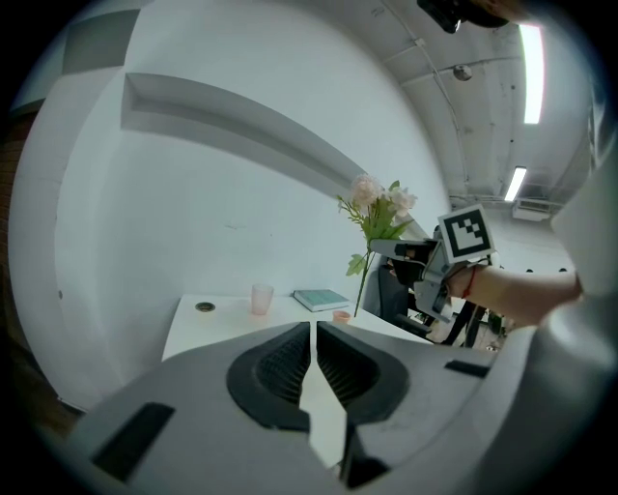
The distance from the surface at (226, 210) to the vase seen at (341, 316) is 546 millimetres.
The z-distance from the camera to the vase seen at (341, 316) is 329 millimetres.
Taking depth into account, the surface at (243, 126) and the surface at (297, 303) are 843 millimetres apart.
As far as I can tell, the surface at (243, 126) is 493 millimetres from the camera.
Looking through the camera, the surface at (280, 278) is about 684 millimetres away.
